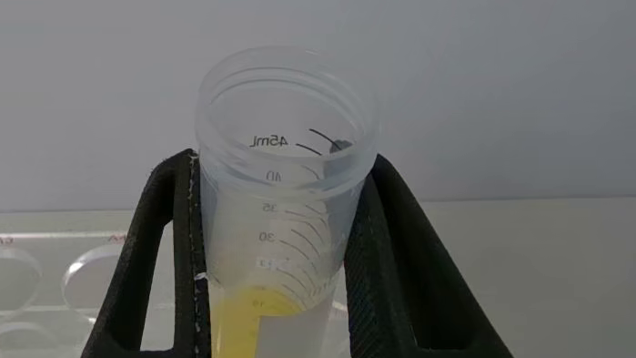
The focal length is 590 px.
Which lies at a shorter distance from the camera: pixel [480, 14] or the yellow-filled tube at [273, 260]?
the yellow-filled tube at [273, 260]
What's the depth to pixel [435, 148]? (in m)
0.319 m
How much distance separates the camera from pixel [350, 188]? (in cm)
11.1 cm
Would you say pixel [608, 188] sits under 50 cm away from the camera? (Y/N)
Y
